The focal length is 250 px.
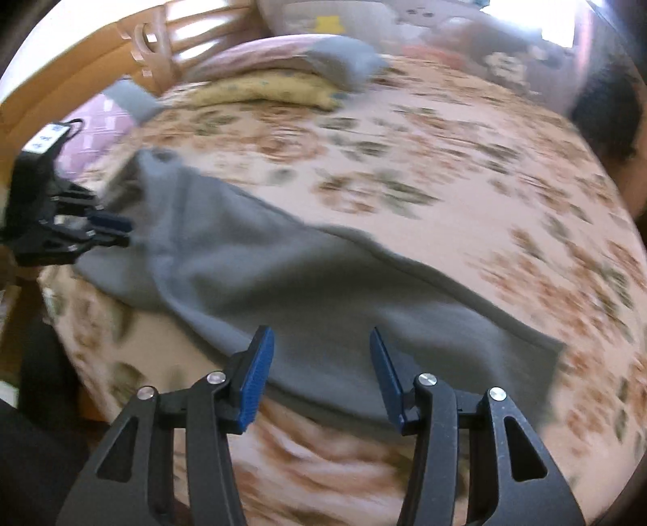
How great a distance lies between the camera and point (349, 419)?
169 millimetres

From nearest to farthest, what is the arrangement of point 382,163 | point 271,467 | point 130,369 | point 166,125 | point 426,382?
point 426,382 < point 271,467 < point 130,369 < point 382,163 < point 166,125

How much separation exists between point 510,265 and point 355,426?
0.264 meters

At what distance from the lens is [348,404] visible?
17.5 cm

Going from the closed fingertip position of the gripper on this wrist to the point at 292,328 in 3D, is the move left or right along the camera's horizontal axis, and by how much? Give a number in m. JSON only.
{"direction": "left", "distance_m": 0.027}

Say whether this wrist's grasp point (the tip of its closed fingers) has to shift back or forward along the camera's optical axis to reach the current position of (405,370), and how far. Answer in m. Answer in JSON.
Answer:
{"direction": "back", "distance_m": 0.044}

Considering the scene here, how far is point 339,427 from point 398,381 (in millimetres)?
124

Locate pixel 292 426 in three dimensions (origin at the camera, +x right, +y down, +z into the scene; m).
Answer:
(-0.023, 0.128, 0.171)

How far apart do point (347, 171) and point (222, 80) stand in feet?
1.808

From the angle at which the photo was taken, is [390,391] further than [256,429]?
No

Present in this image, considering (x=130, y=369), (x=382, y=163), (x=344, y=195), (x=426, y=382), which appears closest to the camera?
(x=426, y=382)

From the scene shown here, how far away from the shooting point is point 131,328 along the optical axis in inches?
8.78

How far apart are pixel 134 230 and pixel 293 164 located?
278 millimetres

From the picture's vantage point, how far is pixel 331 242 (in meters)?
0.215

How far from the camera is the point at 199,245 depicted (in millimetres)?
258

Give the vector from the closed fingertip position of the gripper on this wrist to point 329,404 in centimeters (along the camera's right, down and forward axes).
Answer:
(0.5, 7.2, 4.7)

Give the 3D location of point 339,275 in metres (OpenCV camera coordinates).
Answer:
(0.015, 0.007, 0.213)

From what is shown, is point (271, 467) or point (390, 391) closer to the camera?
point (390, 391)

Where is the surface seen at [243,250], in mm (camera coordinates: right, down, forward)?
(-81, -17, 247)

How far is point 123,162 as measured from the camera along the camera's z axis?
0.494 meters

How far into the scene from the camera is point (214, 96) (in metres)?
0.560

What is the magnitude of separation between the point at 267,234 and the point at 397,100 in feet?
1.820

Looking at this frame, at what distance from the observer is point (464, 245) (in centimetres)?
27.4

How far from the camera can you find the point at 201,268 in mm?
241

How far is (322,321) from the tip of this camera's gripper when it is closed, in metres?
0.085

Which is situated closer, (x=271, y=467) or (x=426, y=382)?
(x=426, y=382)

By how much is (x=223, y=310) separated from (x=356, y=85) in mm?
536
